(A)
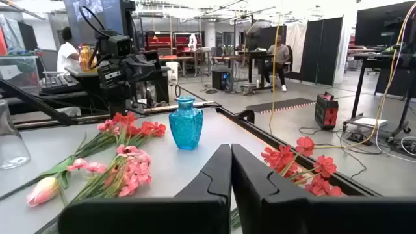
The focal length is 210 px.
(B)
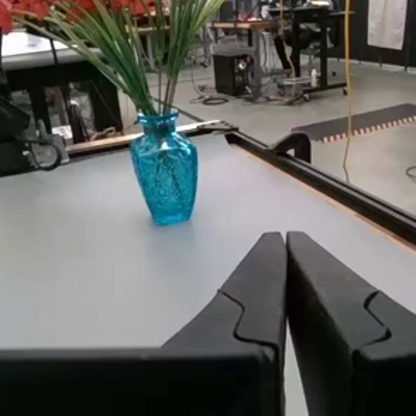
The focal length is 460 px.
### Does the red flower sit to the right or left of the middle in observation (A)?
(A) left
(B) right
B

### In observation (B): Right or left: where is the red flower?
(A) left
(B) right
A

